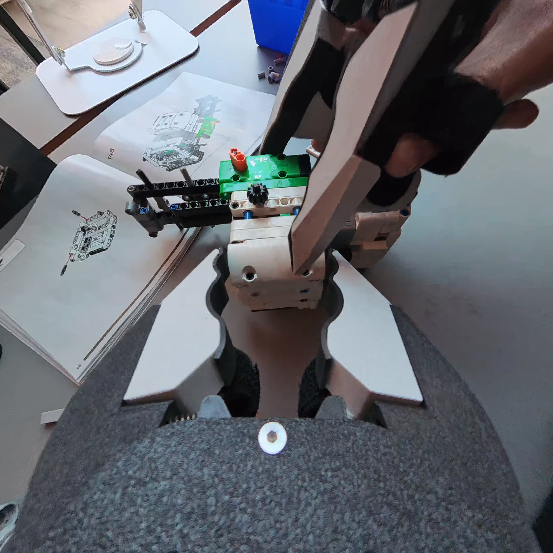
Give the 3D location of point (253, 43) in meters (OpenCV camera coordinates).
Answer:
(-0.035, -0.351, 0.350)

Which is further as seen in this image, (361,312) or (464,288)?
(464,288)

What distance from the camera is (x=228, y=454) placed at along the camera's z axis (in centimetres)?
4.7

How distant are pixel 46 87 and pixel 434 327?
58.9 centimetres

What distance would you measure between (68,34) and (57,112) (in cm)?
261.5

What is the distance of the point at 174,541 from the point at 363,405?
49mm

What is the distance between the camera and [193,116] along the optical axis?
0.979ft

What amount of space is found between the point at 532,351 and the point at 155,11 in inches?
26.92

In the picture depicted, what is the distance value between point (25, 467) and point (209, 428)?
0.813ft

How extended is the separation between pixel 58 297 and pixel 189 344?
0.23m

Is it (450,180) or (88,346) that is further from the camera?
(450,180)

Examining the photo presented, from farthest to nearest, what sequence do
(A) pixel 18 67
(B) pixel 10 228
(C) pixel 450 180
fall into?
(A) pixel 18 67
(B) pixel 10 228
(C) pixel 450 180

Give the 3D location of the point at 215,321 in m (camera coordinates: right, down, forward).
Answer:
(-0.022, 0.016, 0.084)

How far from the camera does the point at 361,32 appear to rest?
11.7cm

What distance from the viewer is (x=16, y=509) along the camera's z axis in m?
0.17

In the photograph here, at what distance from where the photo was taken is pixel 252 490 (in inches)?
1.67

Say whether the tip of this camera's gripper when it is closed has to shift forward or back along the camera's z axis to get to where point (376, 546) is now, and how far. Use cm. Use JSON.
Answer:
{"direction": "back", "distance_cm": 11.6}

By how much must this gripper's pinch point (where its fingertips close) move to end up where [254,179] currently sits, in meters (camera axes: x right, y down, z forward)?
(-0.015, -0.052, 0.006)

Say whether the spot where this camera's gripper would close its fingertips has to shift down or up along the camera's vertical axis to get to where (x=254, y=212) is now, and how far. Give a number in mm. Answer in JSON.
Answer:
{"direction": "up", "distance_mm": 27}

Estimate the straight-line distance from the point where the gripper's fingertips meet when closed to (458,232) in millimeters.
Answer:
186

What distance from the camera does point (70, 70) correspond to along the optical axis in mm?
349

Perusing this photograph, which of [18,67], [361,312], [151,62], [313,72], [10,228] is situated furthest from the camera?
[18,67]

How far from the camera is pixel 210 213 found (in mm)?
197

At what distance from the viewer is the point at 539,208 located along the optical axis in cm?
22.0

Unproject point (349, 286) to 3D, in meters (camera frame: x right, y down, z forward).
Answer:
(0.032, 0.004, 0.103)

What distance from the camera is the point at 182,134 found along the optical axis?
28.0 cm

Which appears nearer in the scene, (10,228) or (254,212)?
(254,212)
